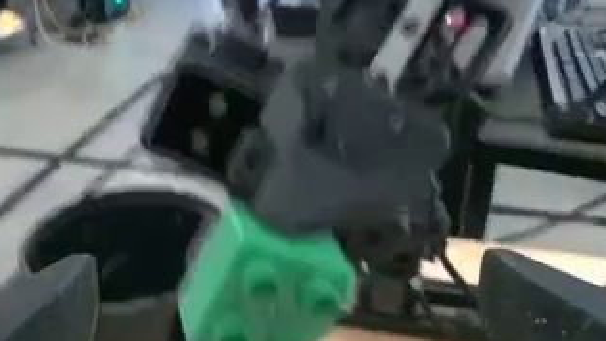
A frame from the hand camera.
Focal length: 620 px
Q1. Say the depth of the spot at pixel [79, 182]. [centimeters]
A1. 251.1

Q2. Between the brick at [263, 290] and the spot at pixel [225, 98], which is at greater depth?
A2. spot at pixel [225, 98]

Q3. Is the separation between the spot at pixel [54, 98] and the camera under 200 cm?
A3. No

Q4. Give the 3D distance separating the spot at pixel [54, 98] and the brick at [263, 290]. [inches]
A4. 136.2

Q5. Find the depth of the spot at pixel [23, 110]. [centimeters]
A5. 312.9

